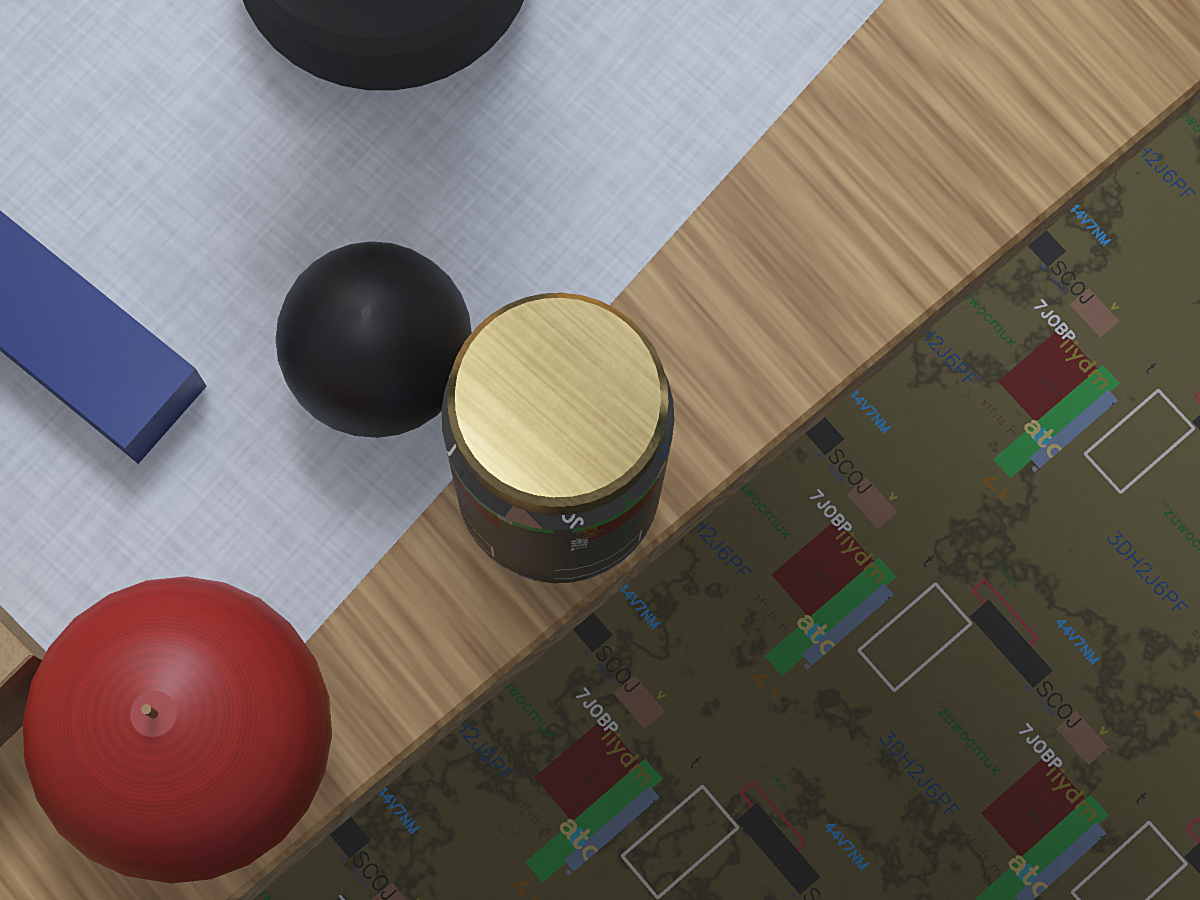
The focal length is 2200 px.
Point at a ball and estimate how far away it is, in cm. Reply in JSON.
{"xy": [371, 338], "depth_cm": 60.8}
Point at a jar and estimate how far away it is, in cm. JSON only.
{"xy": [558, 436], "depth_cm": 54.9}
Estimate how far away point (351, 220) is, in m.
0.674
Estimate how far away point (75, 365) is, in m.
0.641
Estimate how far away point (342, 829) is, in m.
1.474
